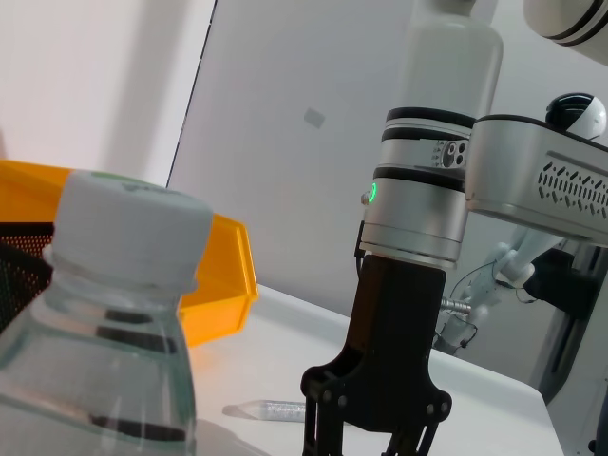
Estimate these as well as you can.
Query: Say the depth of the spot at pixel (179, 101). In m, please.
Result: 0.869m
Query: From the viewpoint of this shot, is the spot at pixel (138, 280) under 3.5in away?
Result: no
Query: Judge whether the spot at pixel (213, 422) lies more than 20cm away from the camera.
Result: yes
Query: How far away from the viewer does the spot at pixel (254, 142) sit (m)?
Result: 0.876m
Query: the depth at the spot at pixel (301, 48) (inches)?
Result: 33.4in
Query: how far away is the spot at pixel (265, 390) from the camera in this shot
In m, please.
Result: 0.489m
